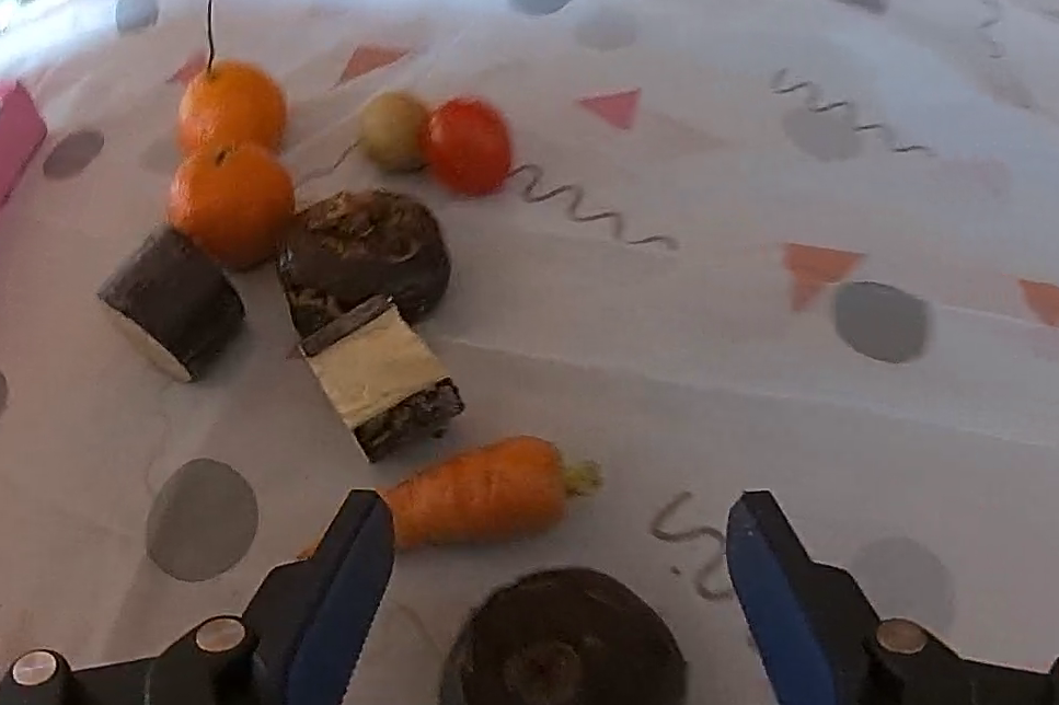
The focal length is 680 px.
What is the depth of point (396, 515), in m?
0.135
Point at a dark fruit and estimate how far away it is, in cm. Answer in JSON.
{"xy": [563, 677], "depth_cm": 10.6}
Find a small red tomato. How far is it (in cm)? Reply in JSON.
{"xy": [465, 142], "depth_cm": 19.4}
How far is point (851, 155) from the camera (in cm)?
22.0
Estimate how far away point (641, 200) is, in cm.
20.6
